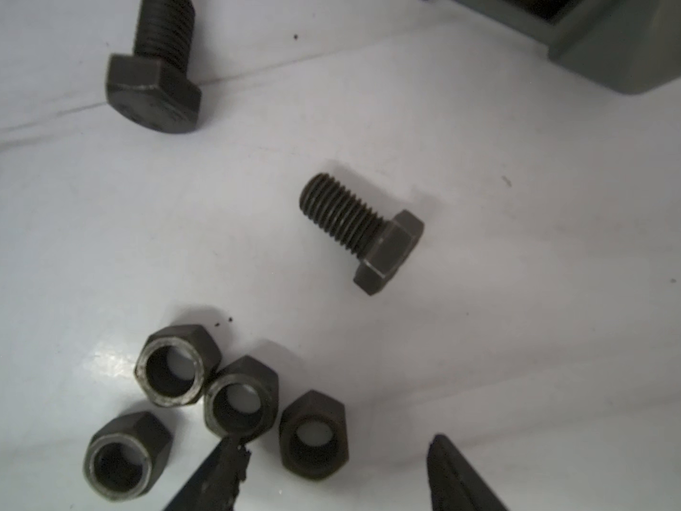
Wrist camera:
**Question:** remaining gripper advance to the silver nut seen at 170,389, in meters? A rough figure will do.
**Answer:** 0.01 meters.

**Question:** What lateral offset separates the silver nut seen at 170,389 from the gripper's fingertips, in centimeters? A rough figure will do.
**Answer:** 5 centimeters to the left.

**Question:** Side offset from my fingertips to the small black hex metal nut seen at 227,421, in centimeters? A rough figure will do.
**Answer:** 3 centimeters to the left.

